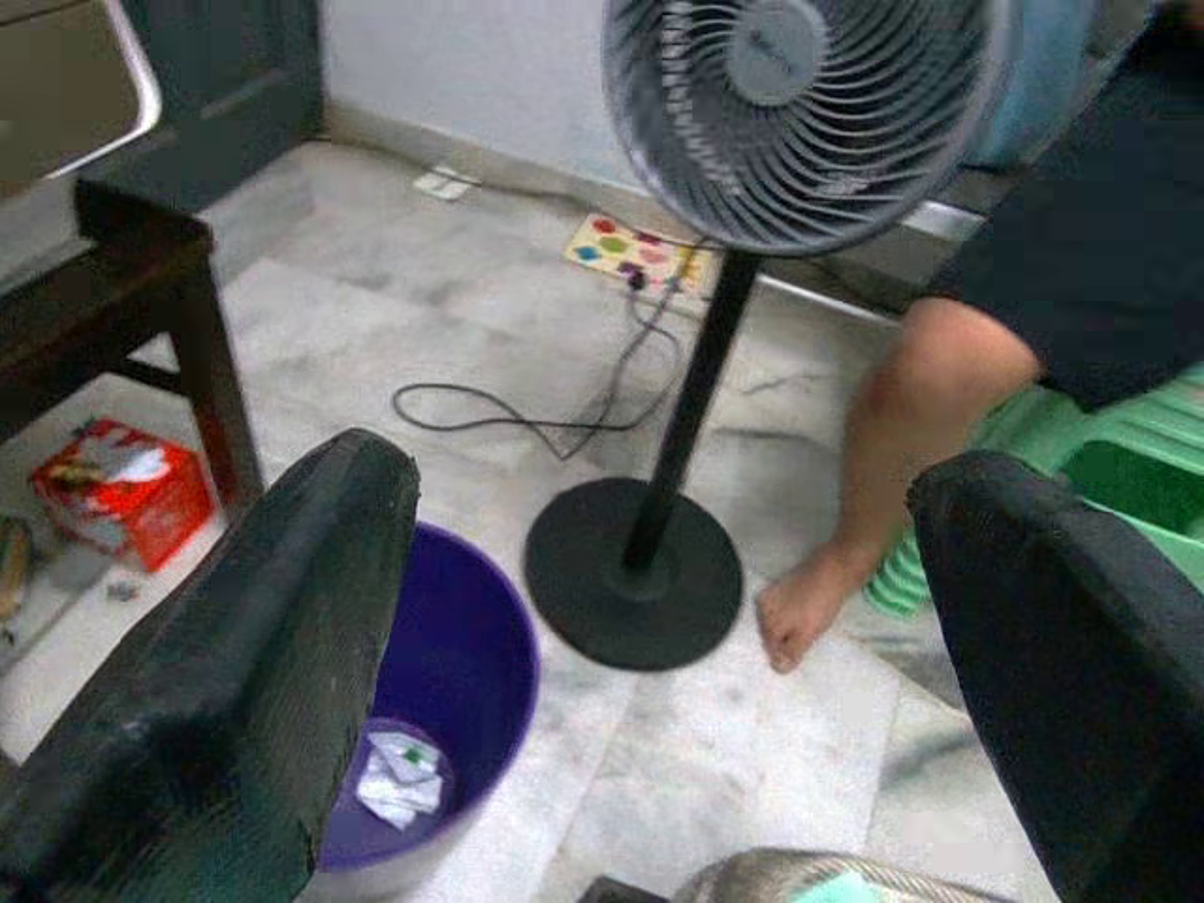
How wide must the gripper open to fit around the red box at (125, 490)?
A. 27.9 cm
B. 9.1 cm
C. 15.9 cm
C. 15.9 cm
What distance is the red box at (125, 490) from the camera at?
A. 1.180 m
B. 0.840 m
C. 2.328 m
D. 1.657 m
B. 0.840 m
